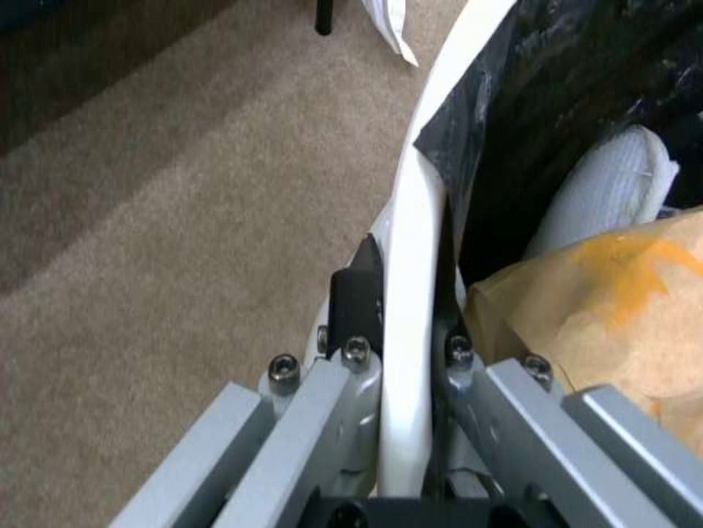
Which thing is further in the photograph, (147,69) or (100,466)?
(147,69)

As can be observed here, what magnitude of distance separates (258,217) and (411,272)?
14.26 inches

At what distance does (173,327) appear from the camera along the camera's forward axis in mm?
372

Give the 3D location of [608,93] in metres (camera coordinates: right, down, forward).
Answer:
(0.120, -0.059, 0.164)

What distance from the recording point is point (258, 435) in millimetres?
77

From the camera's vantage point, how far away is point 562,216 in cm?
17.4

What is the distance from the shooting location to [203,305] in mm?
384

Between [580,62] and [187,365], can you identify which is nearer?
[580,62]

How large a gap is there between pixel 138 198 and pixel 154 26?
8.45 inches

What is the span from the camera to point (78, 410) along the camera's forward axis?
33.4 centimetres

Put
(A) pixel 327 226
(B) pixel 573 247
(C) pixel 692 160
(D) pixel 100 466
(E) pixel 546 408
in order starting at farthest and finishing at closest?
1. (A) pixel 327 226
2. (D) pixel 100 466
3. (C) pixel 692 160
4. (B) pixel 573 247
5. (E) pixel 546 408

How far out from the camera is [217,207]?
42.4 centimetres

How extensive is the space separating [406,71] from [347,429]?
53.5 centimetres

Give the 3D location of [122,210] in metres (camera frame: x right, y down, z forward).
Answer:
(-0.258, -0.046, 0.405)

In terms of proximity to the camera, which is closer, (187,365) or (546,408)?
(546,408)

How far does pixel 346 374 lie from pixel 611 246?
107 mm

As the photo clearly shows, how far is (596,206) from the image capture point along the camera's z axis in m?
0.16

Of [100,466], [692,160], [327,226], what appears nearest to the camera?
[692,160]

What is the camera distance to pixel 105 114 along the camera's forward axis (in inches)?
17.39

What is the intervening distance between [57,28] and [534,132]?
593 millimetres

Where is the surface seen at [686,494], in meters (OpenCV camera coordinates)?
(0.056, 0.029, 0.059)

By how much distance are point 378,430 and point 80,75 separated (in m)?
0.55

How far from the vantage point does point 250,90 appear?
19.25 inches
